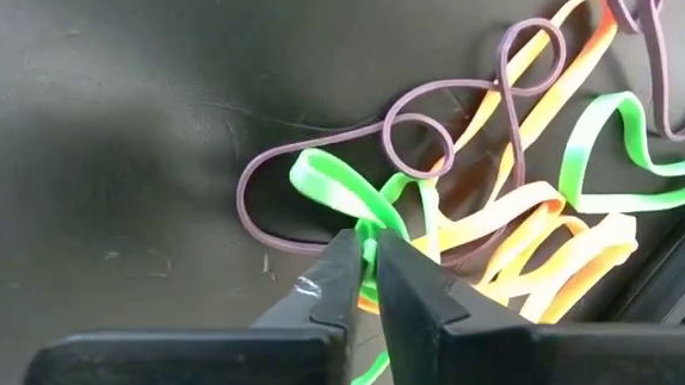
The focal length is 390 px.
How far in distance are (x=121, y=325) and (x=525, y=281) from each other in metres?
0.13

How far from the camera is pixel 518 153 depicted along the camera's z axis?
119 millimetres

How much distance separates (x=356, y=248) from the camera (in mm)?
92

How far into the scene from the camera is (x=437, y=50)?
112 mm

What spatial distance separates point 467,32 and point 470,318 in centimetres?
8.5

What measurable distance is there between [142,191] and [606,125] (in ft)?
0.48

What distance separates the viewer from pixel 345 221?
0.12m

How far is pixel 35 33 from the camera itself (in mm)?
89

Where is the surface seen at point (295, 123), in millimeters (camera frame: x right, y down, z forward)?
(-13, -19, 109)

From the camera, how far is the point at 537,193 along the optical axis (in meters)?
0.12

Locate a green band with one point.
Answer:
(350,198)

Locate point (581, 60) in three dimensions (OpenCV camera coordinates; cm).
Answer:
(7.3, -4.1, 11.9)

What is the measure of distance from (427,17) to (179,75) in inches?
2.72

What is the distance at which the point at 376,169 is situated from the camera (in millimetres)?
116

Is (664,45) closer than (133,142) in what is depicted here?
No

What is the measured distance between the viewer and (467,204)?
0.13 meters
